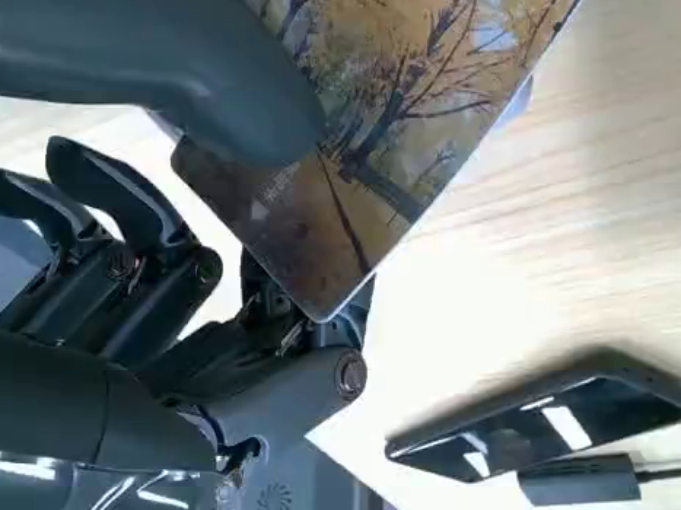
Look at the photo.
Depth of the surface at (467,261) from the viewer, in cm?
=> 25.2 cm
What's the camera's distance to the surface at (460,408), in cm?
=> 36.0 cm
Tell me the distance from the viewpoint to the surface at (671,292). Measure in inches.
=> 10.2 in
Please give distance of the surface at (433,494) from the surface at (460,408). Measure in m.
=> 0.150 m
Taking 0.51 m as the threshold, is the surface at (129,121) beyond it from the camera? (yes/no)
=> no
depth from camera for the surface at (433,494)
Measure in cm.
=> 47.8 cm
